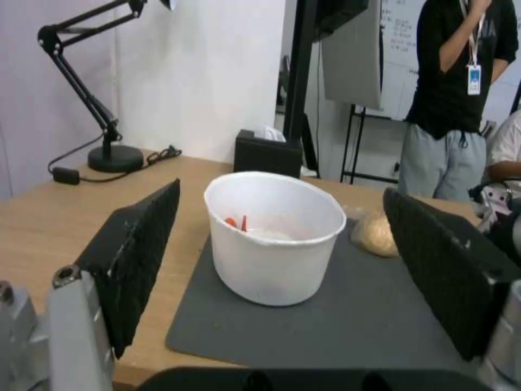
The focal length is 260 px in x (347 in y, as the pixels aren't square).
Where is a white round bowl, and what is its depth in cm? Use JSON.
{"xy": [273, 265], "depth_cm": 35.5}
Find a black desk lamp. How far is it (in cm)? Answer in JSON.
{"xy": [109, 158], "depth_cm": 72.9}
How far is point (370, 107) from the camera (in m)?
1.779
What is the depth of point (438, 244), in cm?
9.2
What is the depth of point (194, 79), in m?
0.862
